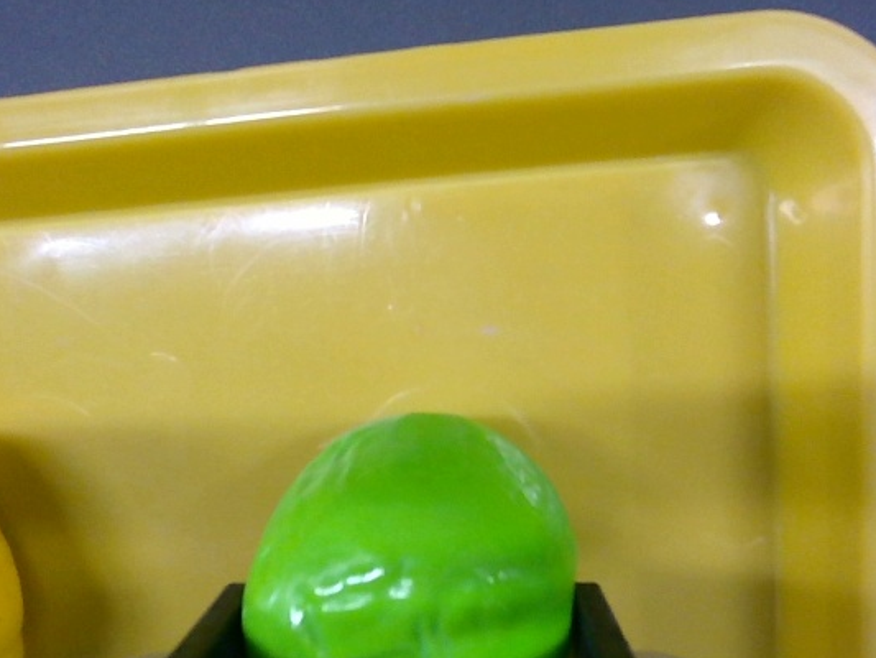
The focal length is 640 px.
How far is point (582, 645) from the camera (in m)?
0.132
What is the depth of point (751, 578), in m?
0.183
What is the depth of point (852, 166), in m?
0.144
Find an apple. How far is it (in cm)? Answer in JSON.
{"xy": [408, 555], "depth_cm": 12.2}
